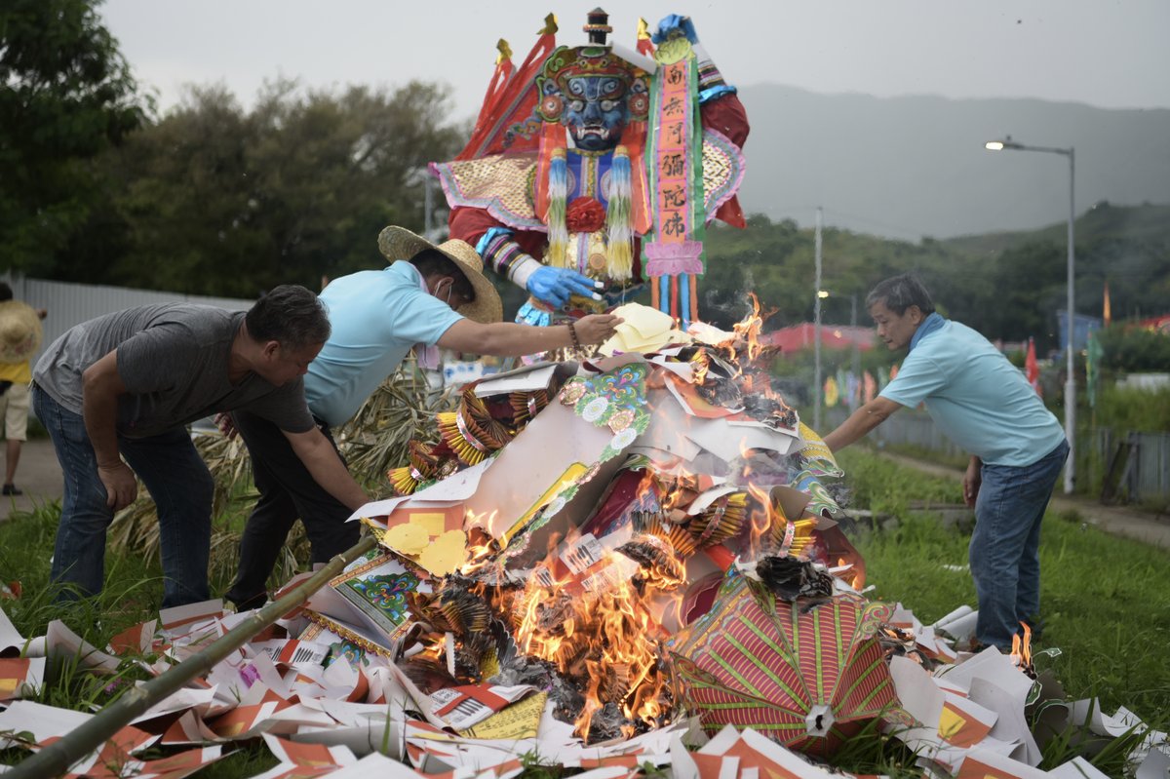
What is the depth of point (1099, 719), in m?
3.029
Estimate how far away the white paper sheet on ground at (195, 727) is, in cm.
253.3
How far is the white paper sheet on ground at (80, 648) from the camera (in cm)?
296.3
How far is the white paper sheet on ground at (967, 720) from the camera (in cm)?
284.6
